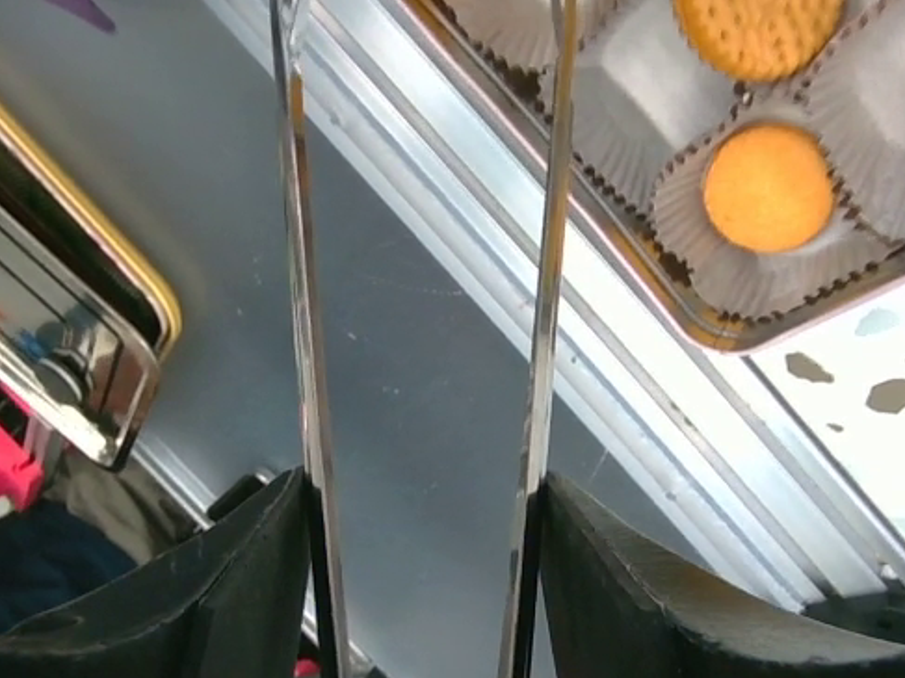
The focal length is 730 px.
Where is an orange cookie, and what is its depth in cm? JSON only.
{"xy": [757, 4], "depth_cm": 19.4}
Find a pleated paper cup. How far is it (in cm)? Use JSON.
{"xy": [868, 80], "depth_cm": 21.4}
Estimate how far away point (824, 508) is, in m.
0.321
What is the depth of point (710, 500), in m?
0.352
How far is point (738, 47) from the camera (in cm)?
19.5
